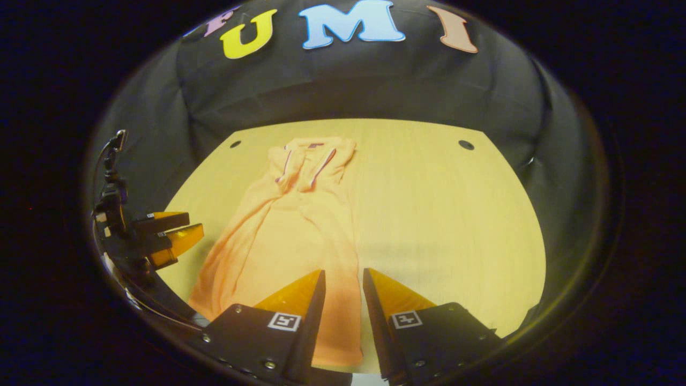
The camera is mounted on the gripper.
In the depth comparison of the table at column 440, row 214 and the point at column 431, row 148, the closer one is the table at column 440, row 214.
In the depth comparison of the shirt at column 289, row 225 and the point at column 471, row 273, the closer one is the point at column 471, row 273.
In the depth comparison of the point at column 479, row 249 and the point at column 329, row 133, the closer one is the point at column 479, row 249.
